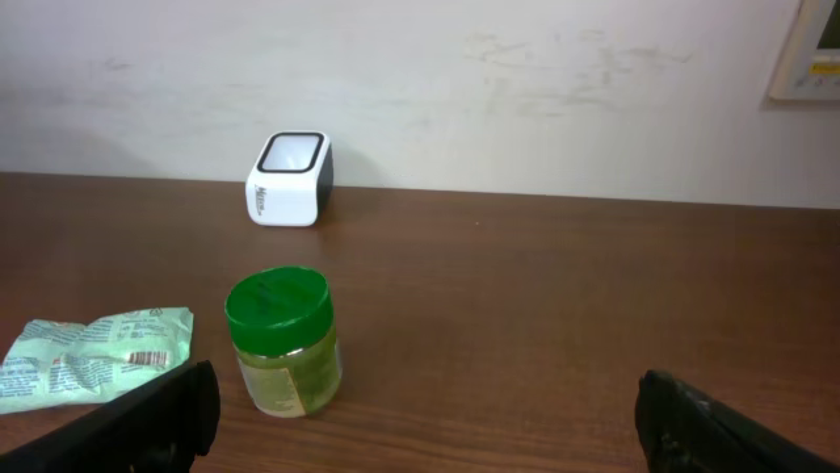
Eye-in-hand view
the green-lidded jar at column 278, row 306 lateral offset from the fingertips (cm; positive means left): 8.5
TCP advance needed to reach the green-lidded jar at column 278, row 306 (cm): 14.7
